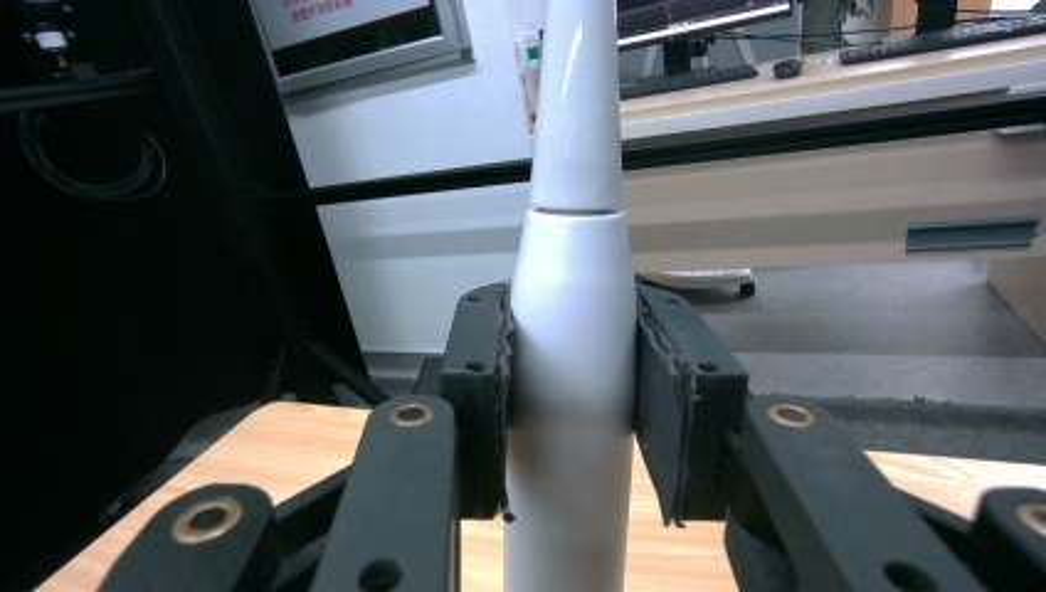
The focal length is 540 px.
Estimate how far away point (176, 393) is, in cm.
133.2
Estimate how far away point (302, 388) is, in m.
1.556
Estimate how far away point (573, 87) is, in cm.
8.6
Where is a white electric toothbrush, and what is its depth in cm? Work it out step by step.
Location: (568, 371)
Edge pixels: (511, 294), (634, 298)
Span in pixels = √((634 − 511)² + (298 − 294)²) = 123 px
Physical span ≈ 2.2 cm
Depth = focal length × physical span / span in pixels = 540 × 2.2 / 123 = 9.7 cm
